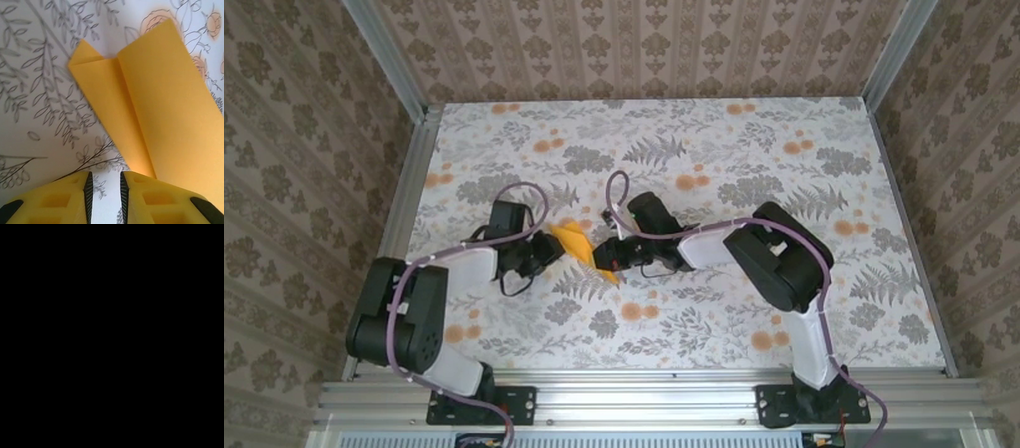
### Camera distance of the point at 136,171? Measure in mm.
Around 110mm.

### Which is the closer of the two, the paper at 167,116 or the point at 13,156?
The point at 13,156.

### Which is farther away in this picture, the point at 26,65 or the point at 108,133?
The point at 108,133.

### Need depth of the point at 23,185 from the camera. Measure in mm.
Around 75mm.

### What's the z-distance of the point at 90,73 from the camera? Measure in mm.
Around 82mm.

### Taking 48mm as the threshold, is the point at 171,151 beyond it from the camera? (Y/N)
Y.

### Find the real distance, not the image one, between the point at 108,133 and the paper at 167,116. Measure in mm.
Around 31mm.

### If I drew a straight line from the point at 171,151 to the point at 90,73, how long would it be? Measure in mm.
Around 57mm.

